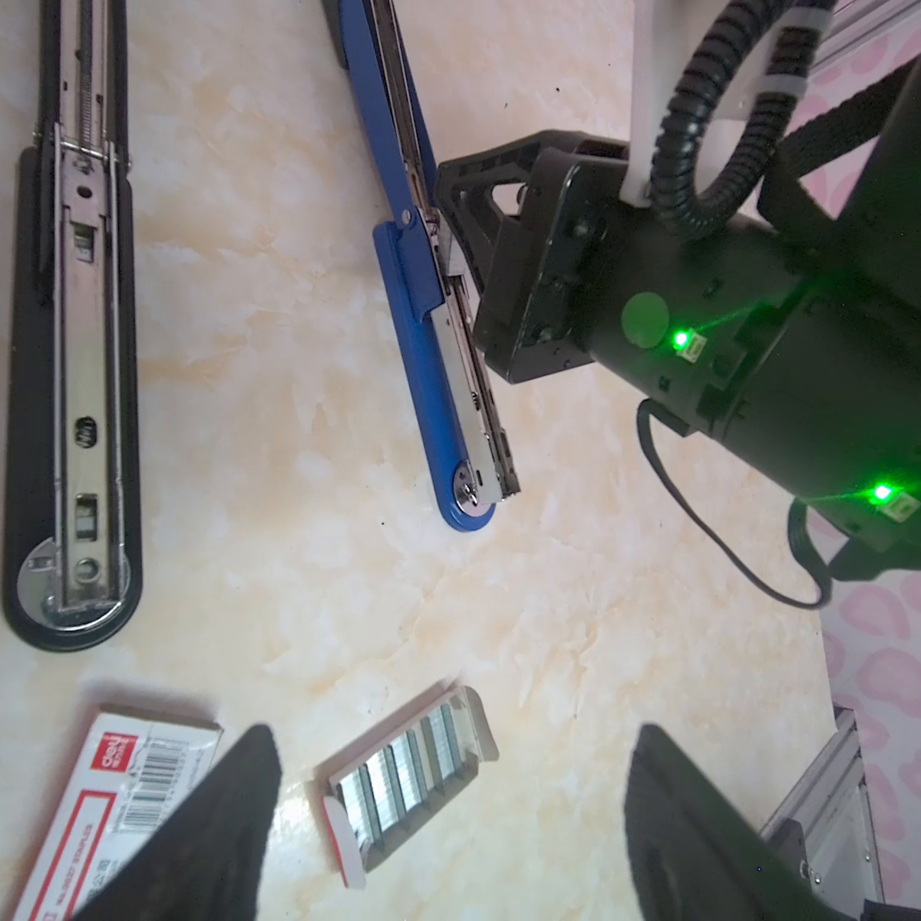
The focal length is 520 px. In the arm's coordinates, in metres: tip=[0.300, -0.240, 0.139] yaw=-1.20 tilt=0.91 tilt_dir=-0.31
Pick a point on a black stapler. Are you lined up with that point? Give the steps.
Black stapler: at (71, 382)
Where the gripper would land if lowered straight down: (222, 660)
Error right in the picture ~ -0.057 m
Error up in the picture ~ 0.081 m
Picture right, in the arm's axes = (cos(yaw), sin(yaw)) = (cos(-1.20), sin(-1.20)) = (0.362, -0.932)
Picture up, in the arm's axes = (-sin(yaw), cos(yaw)) = (0.932, 0.362)
Move = error right * picture right + error up * picture up = -0.057 * (0.362, -0.932) + 0.081 * (0.932, 0.362) = (0.055, 0.082) m
New position = tip + move = (0.300, -0.240) + (0.055, 0.082) = (0.355, -0.158) m
Length of the move = sqrt(0.055**2 + 0.082**2) = 0.099 m
Lined up (within 0.02 m)? 0.099 >= 0.02, so no
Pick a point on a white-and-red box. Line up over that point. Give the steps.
White-and-red box: at (107, 804)
Where the gripper would land if lowered straight down: (222, 660)
Error right in the picture ~ -0.034 m
Error up in the picture ~ -0.035 m
Picture right, in the arm's axes = (cos(yaw), sin(yaw)) = (cos(-1.20), sin(-1.20)) = (0.362, -0.932)
Picture up, in the arm's axes = (-sin(yaw), cos(yaw)) = (0.932, 0.362)
Move = error right * picture right + error up * picture up = -0.034 * (0.362, -0.932) + (-0.035) * (0.932, 0.362) = (-0.045, 0.019) m
New position = tip + move = (0.300, -0.240) + (-0.045, 0.019) = (0.255, -0.221) m
Length of the move = sqrt((-0.045)**2 + 0.019**2) = 0.049 m
Lined up to begin with (within 0.02 m)? 0.049 >= 0.02, so no
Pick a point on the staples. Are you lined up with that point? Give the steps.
Staples: at (410, 777)
Where the gripper would land if lowered straight down: (222, 660)
Error right in the picture ~ 0.087 m
Error up in the picture ~ -0.056 m
Picture right, in the arm's axes = (cos(yaw), sin(yaw)) = (cos(-1.20), sin(-1.20)) = (0.362, -0.932)
Picture up, in the arm's axes = (-sin(yaw), cos(yaw)) = (0.932, 0.362)
Move = error right * picture right + error up * picture up = 0.087 * (0.362, -0.932) + (-0.056) * (0.932, 0.362) = (-0.021, -0.101) m
New position = tip + move = (0.300, -0.240) + (-0.021, -0.101) = (0.279, -0.341) m
Length of the move = sqrt((-0.021)**2 + (-0.101)**2) = 0.103 m
Lined up (within 0.02 m)? 0.103 >= 0.02, so no
